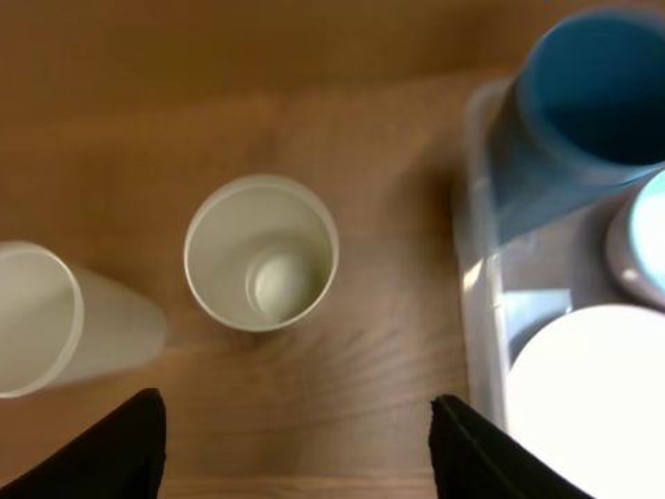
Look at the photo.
Q: If the robot grabbed at the view's centre and missed the dark blue cup, on which side of the dark blue cup did that attempt land, right or left?
A: Left
Q: If the camera pans steadily, which direction, right or left, makes the white round plate at <624, 394> drop out of view soonest?
A: Left
Q: To get farther from the dark blue cup, which way should the gripper slide sideways in the camera's view, left or right?
A: Left
